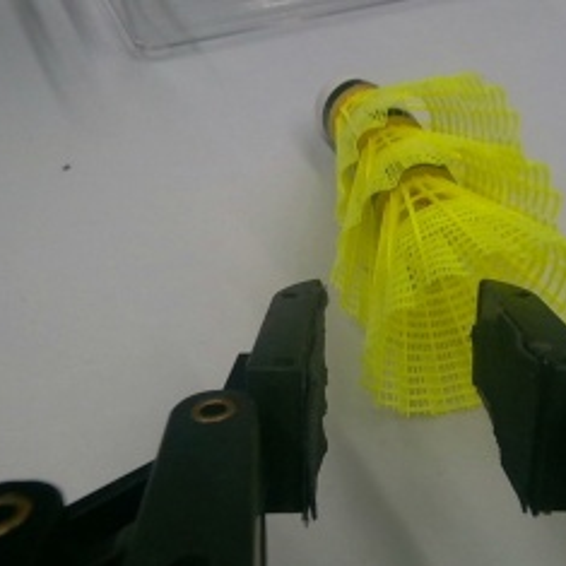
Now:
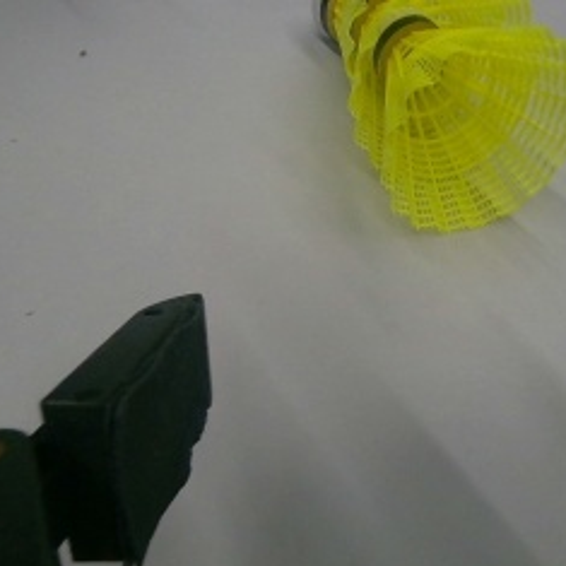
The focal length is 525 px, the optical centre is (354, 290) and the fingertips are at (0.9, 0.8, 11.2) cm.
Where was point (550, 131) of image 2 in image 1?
out of view
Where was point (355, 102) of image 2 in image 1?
[346, 241]
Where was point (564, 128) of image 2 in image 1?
out of view
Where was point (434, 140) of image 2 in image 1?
[441, 307]
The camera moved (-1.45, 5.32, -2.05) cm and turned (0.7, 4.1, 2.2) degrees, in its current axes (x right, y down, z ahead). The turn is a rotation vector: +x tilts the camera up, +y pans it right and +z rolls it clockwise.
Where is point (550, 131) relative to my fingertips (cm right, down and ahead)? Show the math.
In image 1: out of view, so can't triangulate
Depth by eye: about 16.8 cm
Right of the camera = (x - centre x) * depth / focal length = (550 - 354) * 16.8 / 525 = 6.3 cm
Down from the camera = (y - centre y) * depth / focal length = (131 - 290) * 16.8 / 525 = -5.1 cm
Offset = (right, down, depth) - fingertips = (6.3, -5.1, 16.8) - (0.9, 0.8, 11.2) = (5.4, -5.9, 5.6) cm
Is that point where the fingertips would close? no
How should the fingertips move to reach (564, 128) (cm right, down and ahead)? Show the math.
In image 1: out of view, so can't triangulate
Depth by eye: about 16.6 cm
Right of the camera = (x - centre x) * depth / focal length = (564 - 354) * 16.6 / 525 = 6.6 cm
Down from the camera = (y - centre y) * depth / focal length = (128 - 290) * 16.6 / 525 = -5.1 cm
Offset = (right, down, depth) - fingertips = (6.6, -5.1, 16.6) - (0.9, 0.8, 11.2) = (5.7, -5.9, 5.4) cm
Is that point where the fingertips would close? no
